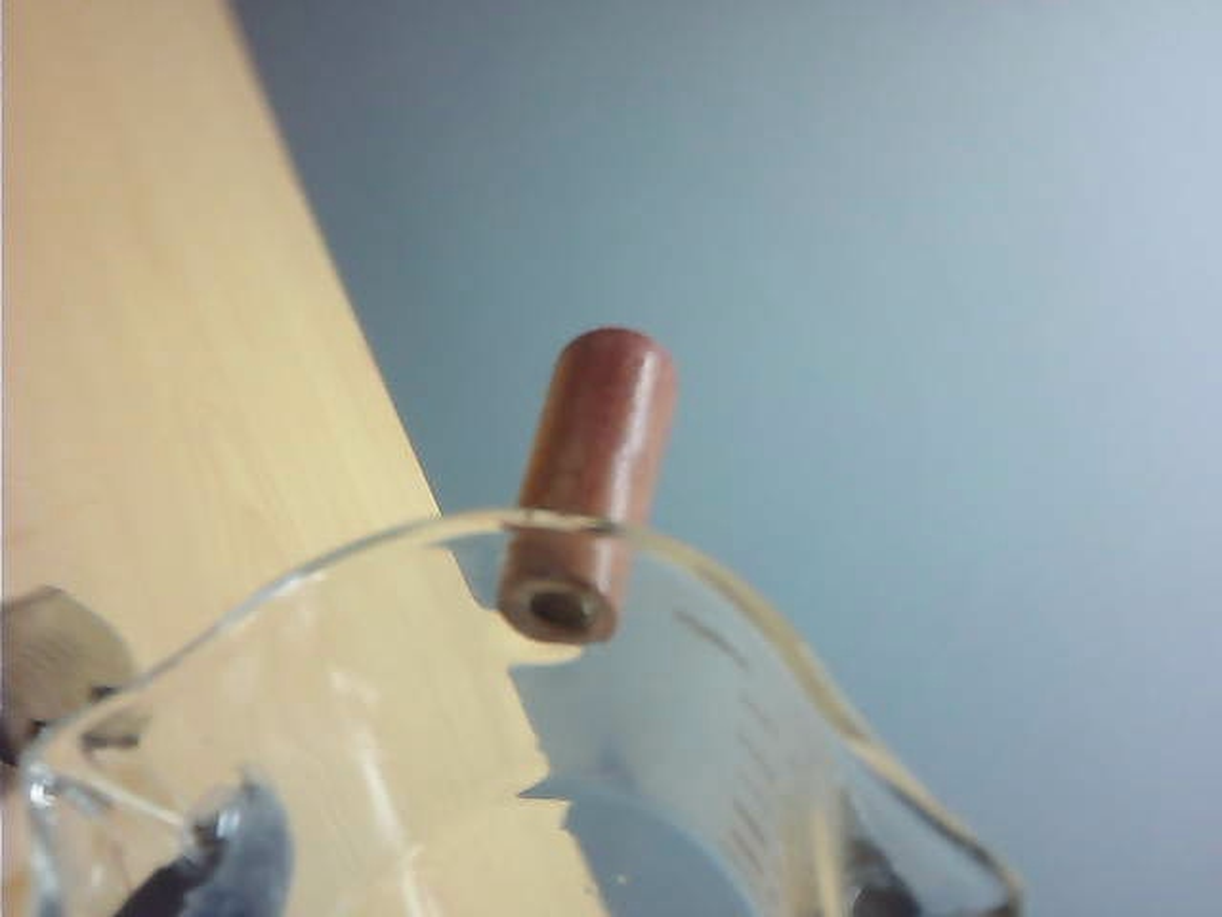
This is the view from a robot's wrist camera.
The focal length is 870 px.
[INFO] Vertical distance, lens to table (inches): 12.7
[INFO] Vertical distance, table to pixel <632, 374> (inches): 11.7
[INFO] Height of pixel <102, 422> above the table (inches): 0.0
